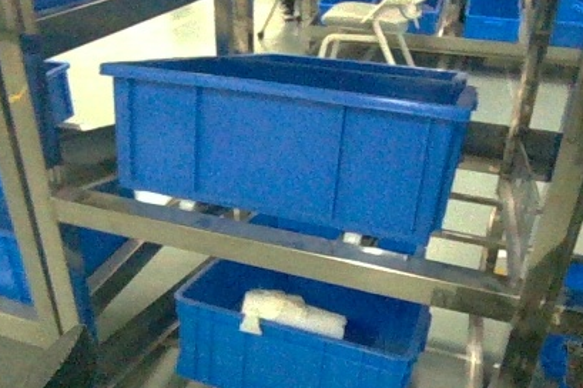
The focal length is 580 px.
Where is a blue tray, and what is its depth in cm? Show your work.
Location: (349, 383)
Opposite edges: (177, 306), (410, 375)
Size in the image = √((410 - 177)² + (375 - 306)²) = 243 px
Real size ≈ 40.6 cm
Depth = focal length × real size / size in the image = 580 × 40.6 / 243 = 96.9 cm
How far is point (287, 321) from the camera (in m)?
0.950
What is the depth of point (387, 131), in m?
0.657
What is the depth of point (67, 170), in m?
0.903
